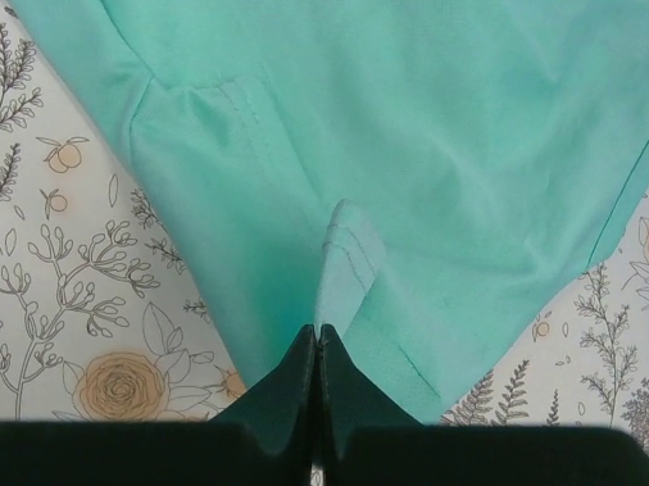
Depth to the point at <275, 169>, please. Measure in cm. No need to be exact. 22cm.
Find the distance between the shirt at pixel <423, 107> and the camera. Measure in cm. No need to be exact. 24cm.
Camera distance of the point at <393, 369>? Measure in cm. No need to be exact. 24cm.
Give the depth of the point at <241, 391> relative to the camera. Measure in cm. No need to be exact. 24cm.
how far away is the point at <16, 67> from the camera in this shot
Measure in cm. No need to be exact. 20cm.
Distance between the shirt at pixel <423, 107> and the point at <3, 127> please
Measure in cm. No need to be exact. 18cm.
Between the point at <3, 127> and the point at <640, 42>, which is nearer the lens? The point at <3, 127>.
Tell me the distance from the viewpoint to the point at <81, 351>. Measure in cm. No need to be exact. 22cm.
